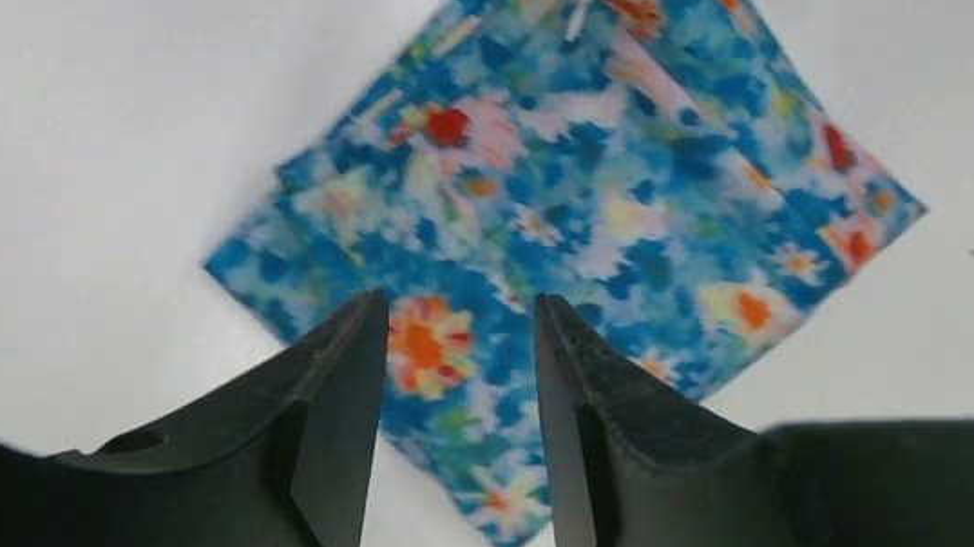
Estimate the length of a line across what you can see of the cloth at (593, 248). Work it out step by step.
Physical span ≈ 17.8 cm
Opposite edges: (411, 45), (717, 386)
Span in pixels = √((717 - 411)² + (386 - 45)²) = 458 px
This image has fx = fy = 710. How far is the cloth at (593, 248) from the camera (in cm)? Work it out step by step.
Depth = focal length · physical span / span in pixels = 710 · 17.8 / 458 = 27.6 cm
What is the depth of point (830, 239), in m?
0.256
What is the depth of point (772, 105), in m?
0.240
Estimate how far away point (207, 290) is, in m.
0.281
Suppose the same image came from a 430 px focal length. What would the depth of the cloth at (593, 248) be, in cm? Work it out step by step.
Depth = focal length · physical span / span in pixels = 430 · 17.8 / 458 = 16.7 cm
